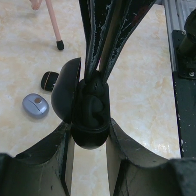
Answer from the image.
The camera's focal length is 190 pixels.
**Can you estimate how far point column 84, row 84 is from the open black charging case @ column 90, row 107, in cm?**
2.3 centimetres

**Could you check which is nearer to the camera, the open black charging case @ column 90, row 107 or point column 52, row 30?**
the open black charging case @ column 90, row 107

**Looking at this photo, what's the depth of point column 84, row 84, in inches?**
5.1 inches

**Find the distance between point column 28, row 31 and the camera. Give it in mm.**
553 millimetres

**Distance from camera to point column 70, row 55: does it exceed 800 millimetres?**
no

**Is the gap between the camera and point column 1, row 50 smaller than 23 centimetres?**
no

